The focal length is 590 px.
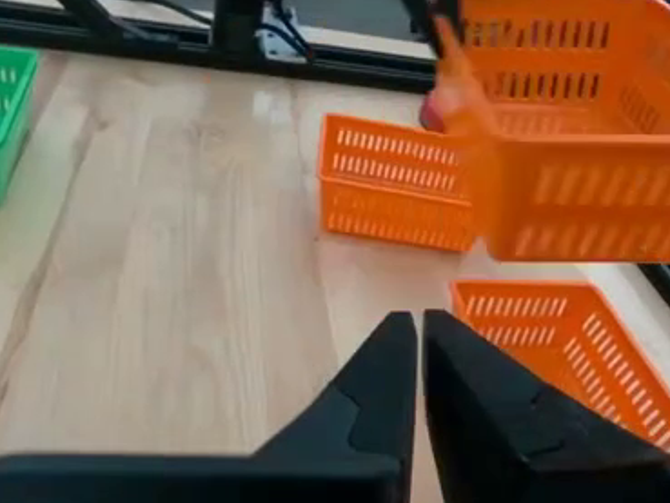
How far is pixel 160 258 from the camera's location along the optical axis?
1.379 feet

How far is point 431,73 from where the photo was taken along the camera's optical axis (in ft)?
2.426

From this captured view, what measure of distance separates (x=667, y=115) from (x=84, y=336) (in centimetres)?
33.6

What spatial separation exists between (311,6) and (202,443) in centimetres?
344.5

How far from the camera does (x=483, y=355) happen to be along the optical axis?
0.084 metres

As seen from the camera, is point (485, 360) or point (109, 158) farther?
point (109, 158)

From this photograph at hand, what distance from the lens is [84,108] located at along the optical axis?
1.822 feet

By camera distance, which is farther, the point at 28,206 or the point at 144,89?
the point at 144,89

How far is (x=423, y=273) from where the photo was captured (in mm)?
461

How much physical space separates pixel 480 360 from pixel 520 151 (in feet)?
0.345

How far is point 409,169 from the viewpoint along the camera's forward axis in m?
0.538

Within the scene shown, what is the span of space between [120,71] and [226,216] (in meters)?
0.266

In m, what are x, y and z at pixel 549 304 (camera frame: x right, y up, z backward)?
(0.145, -0.035, -0.395)

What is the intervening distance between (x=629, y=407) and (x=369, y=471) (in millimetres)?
371

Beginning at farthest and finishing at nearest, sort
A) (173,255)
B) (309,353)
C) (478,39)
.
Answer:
1. (173,255)
2. (309,353)
3. (478,39)

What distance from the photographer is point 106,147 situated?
20.15 inches

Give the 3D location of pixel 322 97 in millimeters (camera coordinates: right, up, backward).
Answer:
(-14, 176, -668)

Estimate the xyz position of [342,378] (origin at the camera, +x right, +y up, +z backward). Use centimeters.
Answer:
(0.1, -1.6, -7.7)

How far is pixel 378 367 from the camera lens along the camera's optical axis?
7.9 cm

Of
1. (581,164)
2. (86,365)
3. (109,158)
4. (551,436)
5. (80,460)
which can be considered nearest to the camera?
(80,460)

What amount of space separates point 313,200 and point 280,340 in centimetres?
16.3

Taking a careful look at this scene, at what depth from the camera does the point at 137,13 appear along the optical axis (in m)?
0.724

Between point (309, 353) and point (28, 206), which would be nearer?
point (309, 353)
